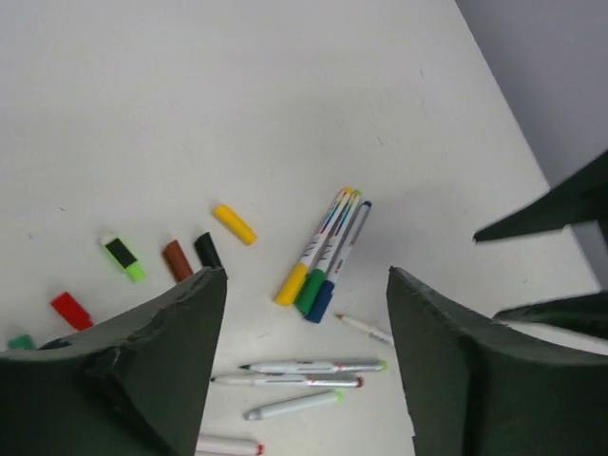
How far would the fingers have to move in a straight line to touch the brown cap located at (174, 256)? Roughly is fine. -> approx. 17 centimetres
After a 5 centimetres push forward along its pointing axis, is the end effector still shy of the blue cap located at (324, 296)? Write 1 for yes and 0 for no. -> 1
What's the approach distance from the fingertips to the yellow pen cap located at (224, 214)? Roughly is fine. -> approx. 13 centimetres
